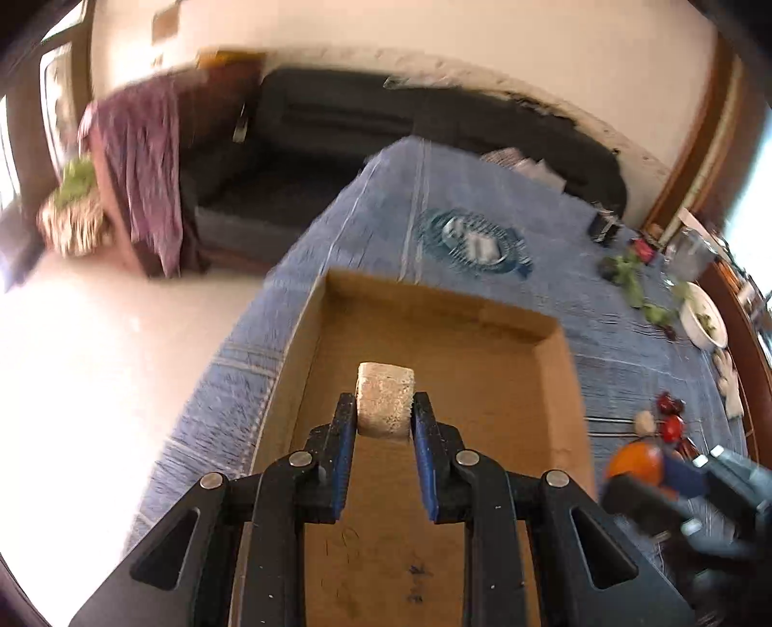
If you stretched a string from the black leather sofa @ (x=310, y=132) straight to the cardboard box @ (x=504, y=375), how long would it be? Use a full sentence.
The Euclidean distance from the black leather sofa @ (x=310, y=132) to the cardboard box @ (x=504, y=375) measures 132.4 cm.
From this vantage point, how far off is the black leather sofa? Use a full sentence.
The distance from the camera to the black leather sofa is 110.0 cm.
